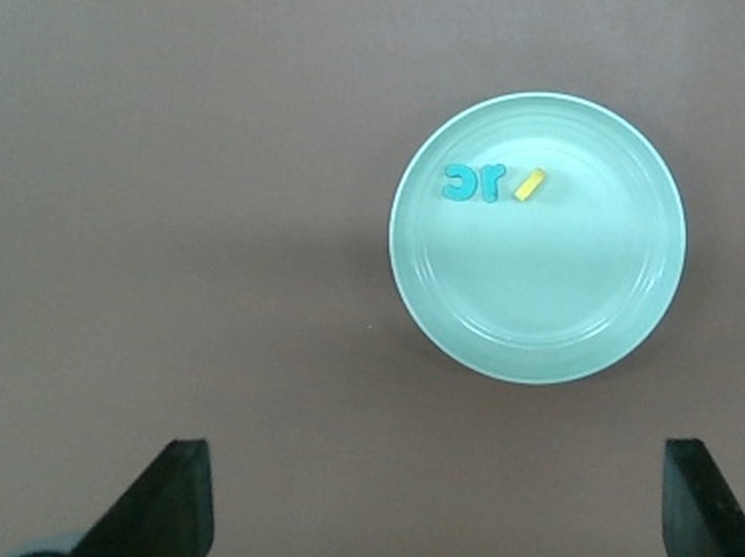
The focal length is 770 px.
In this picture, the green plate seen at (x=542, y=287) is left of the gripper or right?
From what I can see, right.

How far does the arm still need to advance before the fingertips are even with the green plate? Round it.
About 0.37 meters along the axis.

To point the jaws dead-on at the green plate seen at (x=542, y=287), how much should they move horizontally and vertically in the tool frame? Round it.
The gripper should go 0.05 meters to the right and 0.05 meters down.

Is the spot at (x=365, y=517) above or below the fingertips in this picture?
In the picture, the spot at (x=365, y=517) is below the fingertips.

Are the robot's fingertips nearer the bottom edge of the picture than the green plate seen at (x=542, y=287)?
Yes.

